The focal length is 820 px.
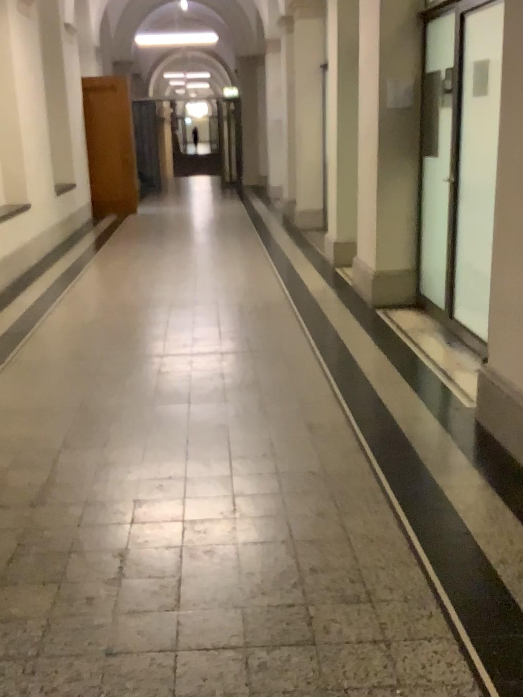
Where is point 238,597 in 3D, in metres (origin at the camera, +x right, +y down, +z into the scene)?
(-0.08, 0.80, 2.60)

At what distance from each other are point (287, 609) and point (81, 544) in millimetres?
849

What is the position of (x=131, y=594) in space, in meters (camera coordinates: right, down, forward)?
(-0.42, 0.80, 2.63)

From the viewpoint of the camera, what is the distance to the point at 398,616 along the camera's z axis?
2.49m

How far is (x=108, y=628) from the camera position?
2.45 metres

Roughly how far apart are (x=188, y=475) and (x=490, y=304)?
153cm

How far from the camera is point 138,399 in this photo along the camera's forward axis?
452cm

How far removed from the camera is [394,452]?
12.3 feet

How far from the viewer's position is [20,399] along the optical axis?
458 cm

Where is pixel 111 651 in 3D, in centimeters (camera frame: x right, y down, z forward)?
(-43, 88, 234)

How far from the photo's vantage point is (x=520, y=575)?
269 centimetres

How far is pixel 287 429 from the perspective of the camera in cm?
403

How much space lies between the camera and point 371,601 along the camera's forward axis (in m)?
2.57

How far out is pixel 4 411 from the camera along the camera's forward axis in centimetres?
441
